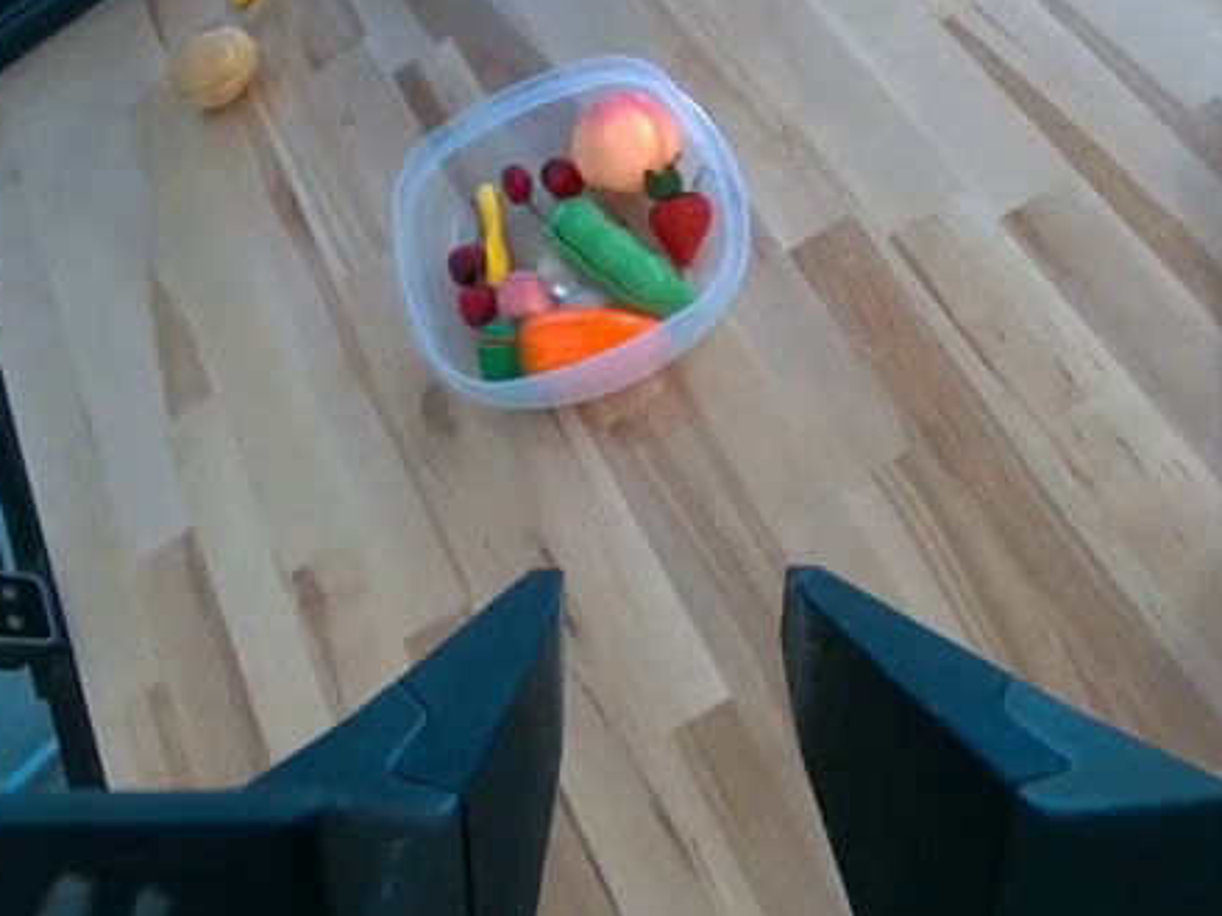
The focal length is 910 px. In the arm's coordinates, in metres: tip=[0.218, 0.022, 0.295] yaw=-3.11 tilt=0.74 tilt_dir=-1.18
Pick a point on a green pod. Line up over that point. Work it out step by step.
Green pod: at (611, 257)
Where the gripper would land: (841, 714)
Gap right in the picture ≈ -0.091 m
Gap up in the picture ≈ 0.215 m
Picture right, in the arm's axes = (cos(yaw), sin(yaw)) = (cos(-3.11), sin(-3.11)) = (-1.000, -0.032)
Picture up, in the arm's axes = (-sin(yaw), cos(yaw)) = (0.032, -1.000)
Move = gap right × picture right + gap up × picture up = -0.091 × (-1.000, -0.032) + 0.215 × (0.032, -1.000) = (0.098, -0.212) m
New position = tip + move = (0.218, 0.022) + (0.098, -0.212) = (0.316, -0.190) m
Length of the move = √(0.098² + (-0.212)²) = 0.234 m
Already lined up (within 0.02 m)? 0.234 ≥ 0.02, so no
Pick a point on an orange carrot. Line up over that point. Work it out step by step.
Orange carrot: at (583, 341)
Where the gripper would land: (841, 714)
Gap right in the picture ≈ -0.109 m
Gap up in the picture ≈ 0.176 m
Picture right, in the arm's axes = (cos(yaw), sin(yaw)) = (cos(-3.11), sin(-3.11)) = (-1.000, -0.032)
Picture up, in the arm's axes = (-sin(yaw), cos(yaw)) = (0.032, -1.000)
Move = gap right × picture right + gap up × picture up = -0.109 × (-1.000, -0.032) + 0.176 × (0.032, -1.000) = (0.115, -0.173) m
New position = tip + move = (0.218, 0.022) + (0.115, -0.173) = (0.333, -0.151) m
Length of the move = √(0.115² + (-0.173)²) = 0.208 m
Already lined up (within 0.02 m)? 0.208 ≥ 0.02, so no
